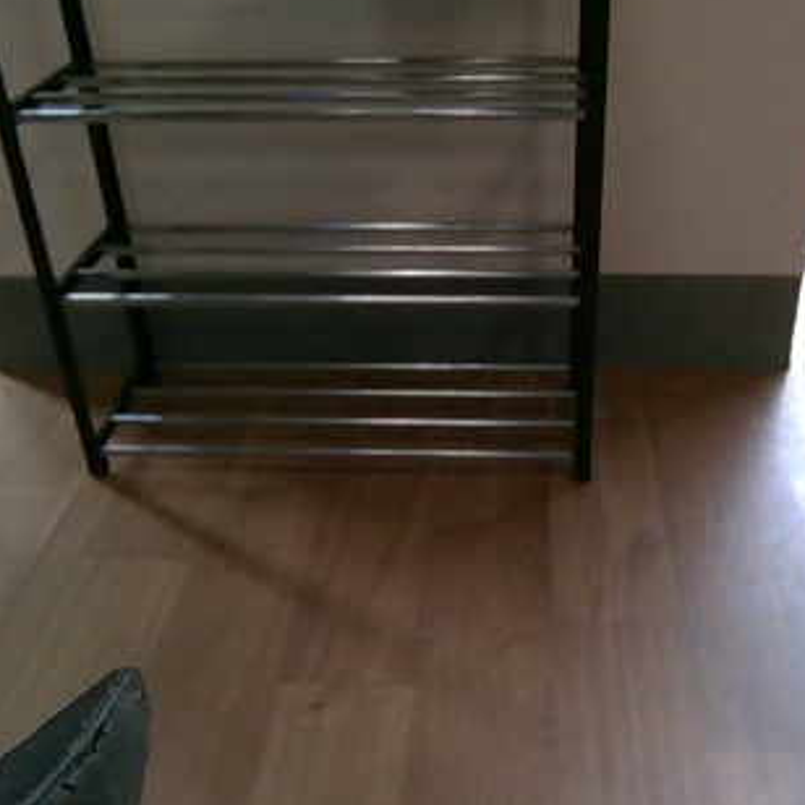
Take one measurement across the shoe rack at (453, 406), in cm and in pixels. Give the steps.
Physical size ≈ 54.1 cm
Edge pixels: (3, 156), (602, 156)
Apparent size = 602 - 3 = 599 px
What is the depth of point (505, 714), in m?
0.781
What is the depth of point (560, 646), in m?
0.843
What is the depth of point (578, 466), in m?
1.050
